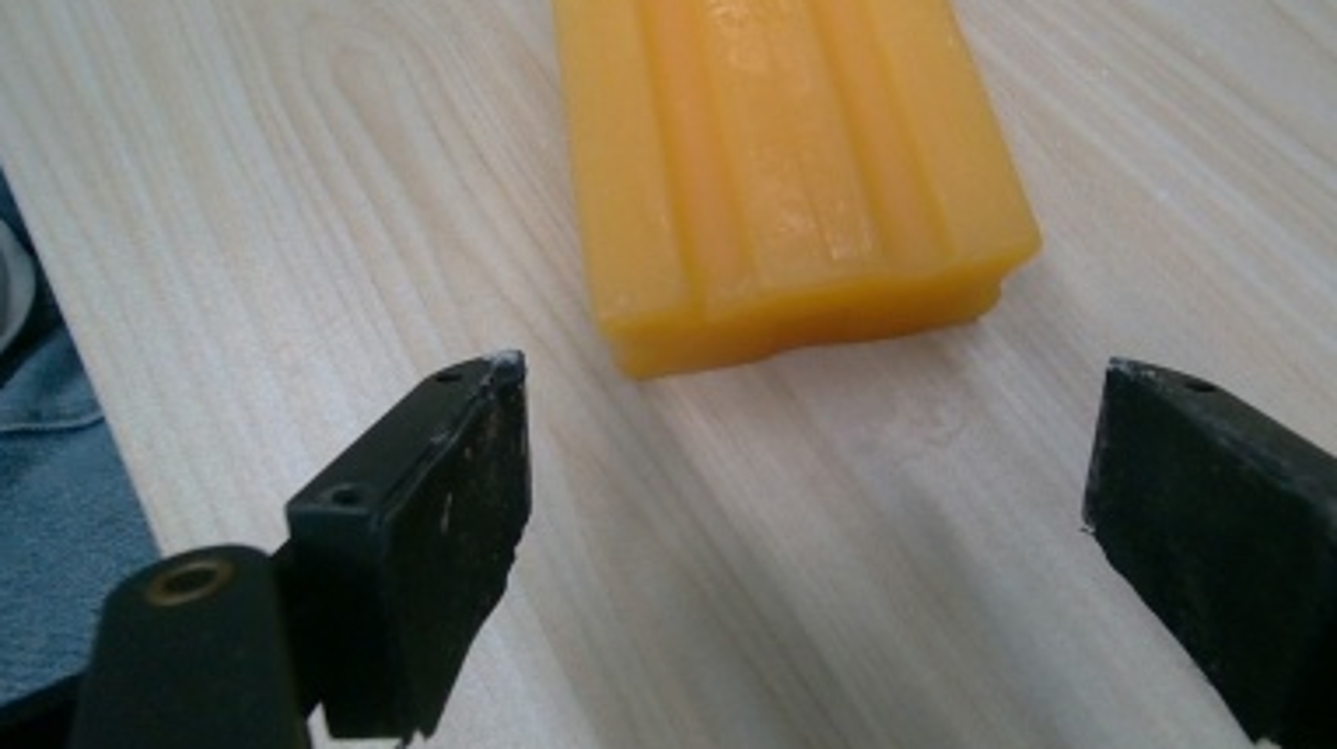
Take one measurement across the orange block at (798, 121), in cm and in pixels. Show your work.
Physical size ≈ 7.2 cm
Opposite edges: (568, 154), (983, 95)
Size in the image = √((983 - 568)² + (154 - 95)²) = 419 px
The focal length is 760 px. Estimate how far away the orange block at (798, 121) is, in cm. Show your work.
Distance = focal length · physical size / size in the image = 760 · 7.2 / 419 = 13.1 cm
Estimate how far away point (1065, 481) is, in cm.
13.9
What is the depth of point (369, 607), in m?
0.063
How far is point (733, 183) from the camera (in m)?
0.125
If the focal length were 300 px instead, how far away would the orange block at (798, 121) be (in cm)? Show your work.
Distance = focal length · physical size / size in the image = 300 · 7.2 / 419 = 5.2 cm
